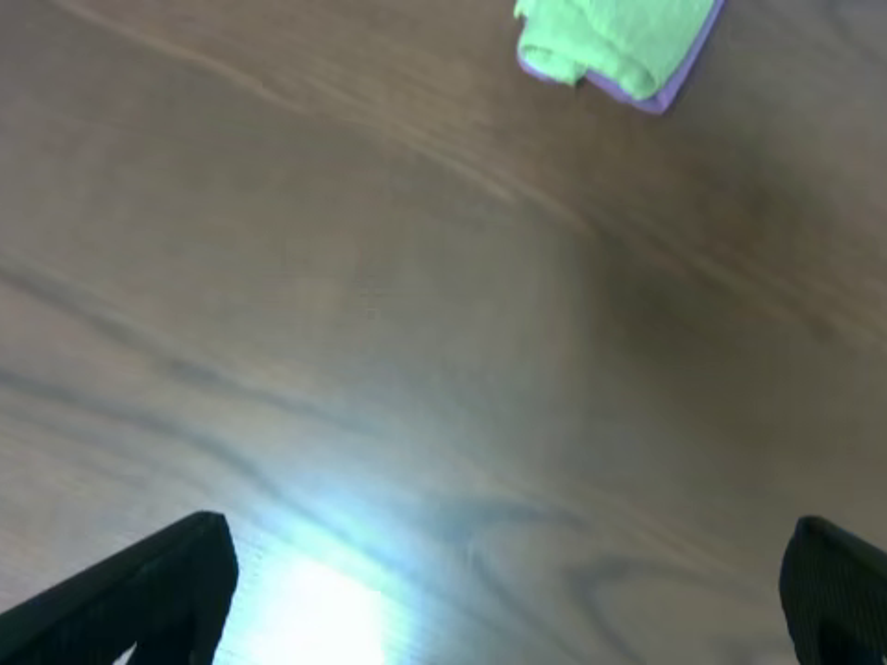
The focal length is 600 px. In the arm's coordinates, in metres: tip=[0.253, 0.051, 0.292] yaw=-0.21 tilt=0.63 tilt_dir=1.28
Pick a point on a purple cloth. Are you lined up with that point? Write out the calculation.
Purple cloth: pixel (653, 104)
Where the gripper would land if lowered straight down: (473, 463)
Gap right in the image ≈ 0.118 m
Gap up in the image ≈ 0.242 m
Image right, in the arm's axes = (cos(yaw), sin(yaw)) = (cos(-0.21), sin(-0.21)) = (0.978, -0.208)
Image up, in the arm's axes = (-sin(yaw), cos(yaw)) = (0.208, 0.978)
Move = gap right * image right + gap up * image up = 0.118 * (0.978, -0.208) + 0.242 * (0.208, 0.978) = (0.166, 0.212) m
New position = tip + move = (0.253, 0.051) + (0.166, 0.212) = (0.419, 0.263) m
Distance to move = sqrt(0.166^2 + 0.212^2) = 0.269 m
Lined up (within 0.02 m)? 0.269 >= 0.02, so no
